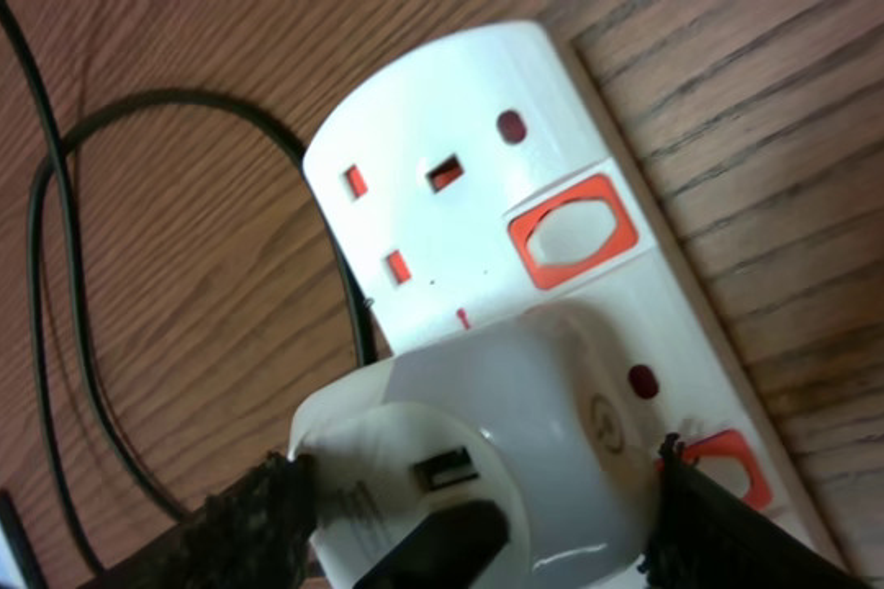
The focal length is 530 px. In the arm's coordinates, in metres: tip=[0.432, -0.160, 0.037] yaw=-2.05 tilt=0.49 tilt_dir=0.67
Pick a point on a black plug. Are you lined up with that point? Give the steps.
Black plug: at (439, 532)
Where the gripper would land: (488, 486)
Gap right in the image ≈ 0.003 m
Gap up in the image ≈ 0.005 m (measured parallel to the ground, though from here the point appears below the landing spot)
Image right, in the arm's axes = (cos(yaw), sin(yaw)) = (cos(-2.05), sin(-2.05)) = (-0.461, -0.887)
Image up, in the arm's axes = (-sin(yaw), cos(yaw)) = (0.887, -0.461)
Move = gap right × image right + gap up × image up = 0.003 × (-0.461, -0.887) + 0.005 × (0.887, -0.461) = (0.003, -0.005) m
Goal = tip + move = (0.432, -0.160) + (0.003, -0.005) = (0.435, -0.165) m
Length of the move = √(0.003² + (-0.005)²) = 0.006 m
Lined up (within 0.02 m)? 0.006 < 0.02, so yes
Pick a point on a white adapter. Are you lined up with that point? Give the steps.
White adapter: at (478, 442)
Where the gripper would land: (488, 486)
Gap right in the image ≈ 0.005 m
Gap up in the image ≈ 0.016 m
Image right, in the arm's axes = (cos(yaw), sin(yaw)) = (cos(-2.05), sin(-2.05)) = (-0.461, -0.887)
Image up, in the arm's axes = (-sin(yaw), cos(yaw)) = (0.887, -0.461)
Move = gap right × image right + gap up × image up = 0.005 × (-0.461, -0.887) + 0.016 × (0.887, -0.461) = (0.012, -0.012) m
Goal = tip + move = (0.432, -0.160) + (0.012, -0.012) = (0.444, -0.172) m
Length of the move = √(0.012² + (-0.012)²) = 0.017 m
Lined up (within 0.02 m)? 0.017 < 0.02, so yes
